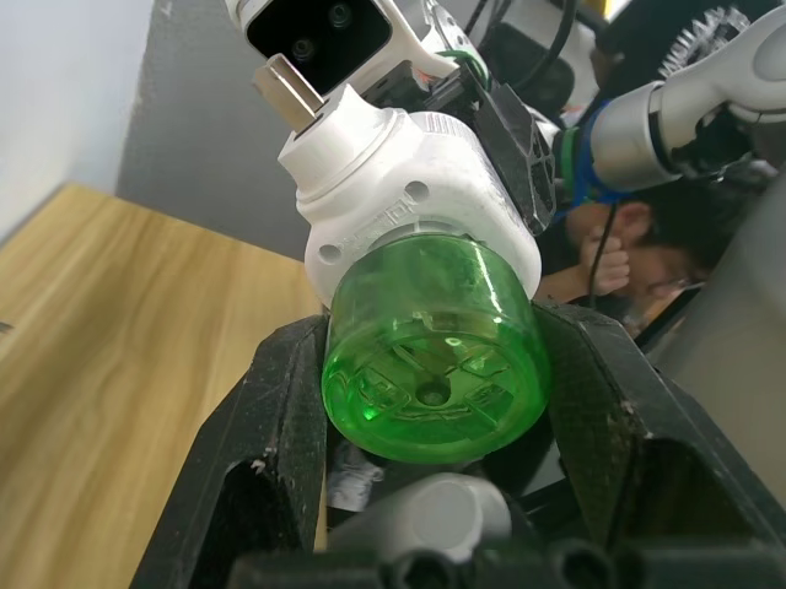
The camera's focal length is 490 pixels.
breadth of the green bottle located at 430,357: 3.9 cm
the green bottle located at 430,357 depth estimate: 8.4 cm
